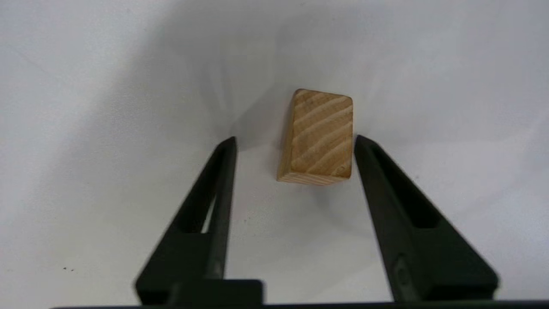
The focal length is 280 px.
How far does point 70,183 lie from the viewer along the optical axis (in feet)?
0.449

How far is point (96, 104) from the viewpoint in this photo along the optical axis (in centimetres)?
11.6

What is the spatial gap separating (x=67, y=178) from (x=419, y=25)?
0.172 m

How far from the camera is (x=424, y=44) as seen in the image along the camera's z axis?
10.8 centimetres

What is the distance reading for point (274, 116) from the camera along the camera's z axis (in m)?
0.122

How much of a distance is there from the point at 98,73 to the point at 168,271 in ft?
0.277

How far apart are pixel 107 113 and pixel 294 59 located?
0.083 m

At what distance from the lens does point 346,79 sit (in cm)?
11.4

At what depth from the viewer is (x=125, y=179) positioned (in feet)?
0.449

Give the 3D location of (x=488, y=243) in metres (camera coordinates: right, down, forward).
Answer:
(0.135, 0.055, 0.176)

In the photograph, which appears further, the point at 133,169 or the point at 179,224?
the point at 133,169

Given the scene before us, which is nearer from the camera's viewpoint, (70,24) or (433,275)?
(433,275)

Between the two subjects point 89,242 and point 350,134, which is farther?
point 89,242

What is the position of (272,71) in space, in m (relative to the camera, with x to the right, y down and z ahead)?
(-0.002, -0.035, 0.111)

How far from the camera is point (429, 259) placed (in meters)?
0.076

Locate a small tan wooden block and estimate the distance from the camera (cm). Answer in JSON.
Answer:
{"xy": [318, 137], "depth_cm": 11.1}

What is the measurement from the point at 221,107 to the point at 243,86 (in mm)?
13

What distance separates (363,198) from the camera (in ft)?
0.493
